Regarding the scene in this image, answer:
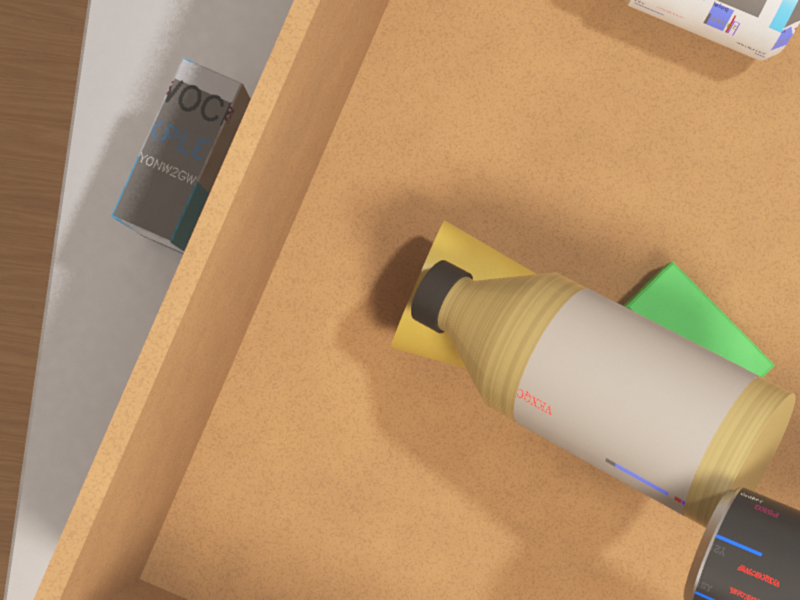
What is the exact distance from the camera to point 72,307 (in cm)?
80.0

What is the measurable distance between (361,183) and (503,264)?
94mm

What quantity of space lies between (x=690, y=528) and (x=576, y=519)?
0.056m

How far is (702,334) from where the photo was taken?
30.36 inches

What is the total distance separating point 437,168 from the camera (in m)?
0.800

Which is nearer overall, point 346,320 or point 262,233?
point 262,233

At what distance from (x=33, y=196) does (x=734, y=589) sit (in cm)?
121.8

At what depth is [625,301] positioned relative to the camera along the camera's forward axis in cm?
79.6

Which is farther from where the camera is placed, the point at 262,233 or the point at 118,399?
the point at 118,399

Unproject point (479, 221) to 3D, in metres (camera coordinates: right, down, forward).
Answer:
(0.039, -0.039, 0.799)

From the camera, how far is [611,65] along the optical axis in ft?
2.635

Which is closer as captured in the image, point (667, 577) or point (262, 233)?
point (262, 233)

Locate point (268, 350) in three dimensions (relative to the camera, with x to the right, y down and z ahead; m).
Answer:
(-0.065, 0.025, 0.795)

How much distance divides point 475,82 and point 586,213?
8.5 centimetres

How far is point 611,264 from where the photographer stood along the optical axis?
797mm

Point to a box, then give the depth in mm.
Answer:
[182,155], 709 mm

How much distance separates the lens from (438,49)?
804mm

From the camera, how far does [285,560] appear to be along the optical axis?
789 millimetres
